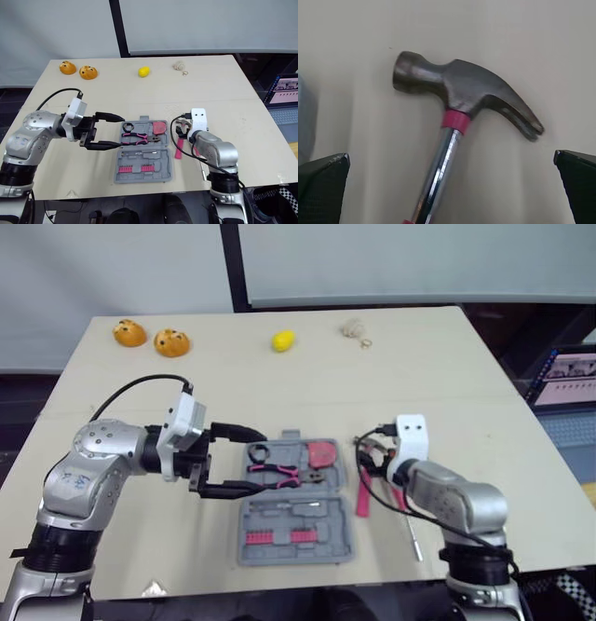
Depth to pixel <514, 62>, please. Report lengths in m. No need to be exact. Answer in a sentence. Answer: The distance from the camera to pixel <514, 62> is 0.16 meters.
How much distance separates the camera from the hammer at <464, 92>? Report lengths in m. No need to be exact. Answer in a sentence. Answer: From the viewpoint of this photo, the hammer at <464, 92> is 0.14 meters away.
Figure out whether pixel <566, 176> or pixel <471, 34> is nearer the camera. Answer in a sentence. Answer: Out of pixel <471, 34> and pixel <566, 176>, closest to the camera is pixel <566, 176>.
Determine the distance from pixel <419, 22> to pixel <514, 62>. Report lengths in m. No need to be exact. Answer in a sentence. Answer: The real-world distance between pixel <419, 22> and pixel <514, 62> is approximately 0.05 meters.
